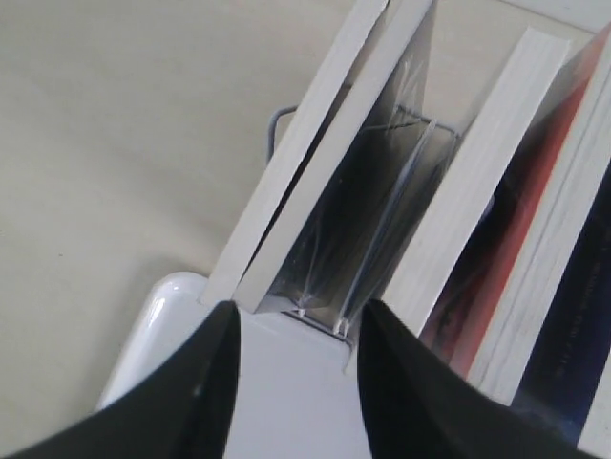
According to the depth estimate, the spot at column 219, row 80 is 16.4 inches from the camera.
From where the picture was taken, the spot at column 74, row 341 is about 15.6 inches away.
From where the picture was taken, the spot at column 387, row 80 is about 7.3 inches away.
